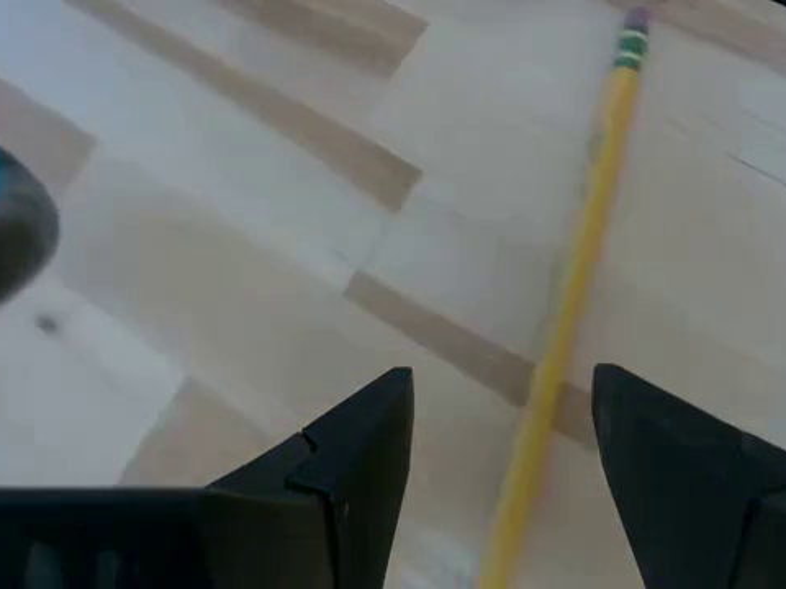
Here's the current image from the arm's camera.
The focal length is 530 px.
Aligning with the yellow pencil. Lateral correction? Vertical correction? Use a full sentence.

Pointing the fingers straight at the yellow pencil calls for a shift of 3.9 cm to the right and 5.8 cm up.

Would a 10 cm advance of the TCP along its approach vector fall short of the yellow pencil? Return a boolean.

False

